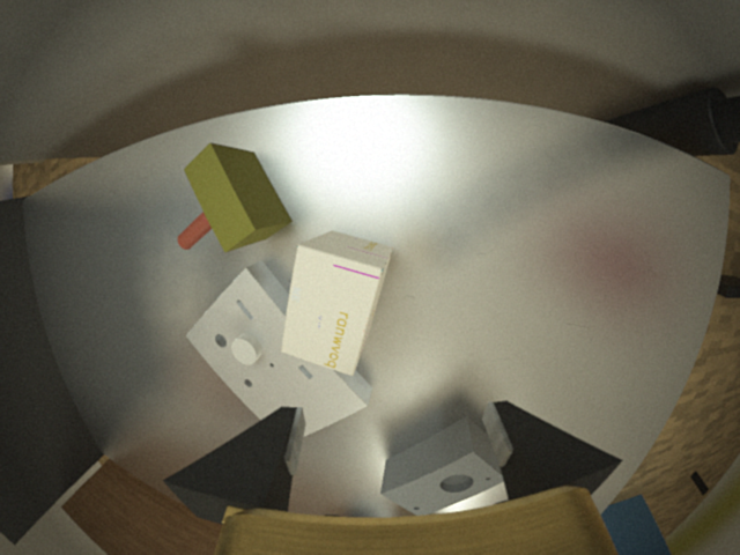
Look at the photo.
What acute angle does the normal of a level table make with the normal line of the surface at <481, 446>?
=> Roughly 90 deg.
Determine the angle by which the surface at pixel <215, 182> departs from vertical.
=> Roughly 90 deg.
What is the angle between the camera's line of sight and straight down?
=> Roughly 18 deg.
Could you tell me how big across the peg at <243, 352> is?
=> Roughly 1.1 inches.
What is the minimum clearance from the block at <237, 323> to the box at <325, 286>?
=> Roughly 0.4 inches.
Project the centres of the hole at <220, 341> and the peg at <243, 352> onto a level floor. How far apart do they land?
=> Roughly 1.5 inches.
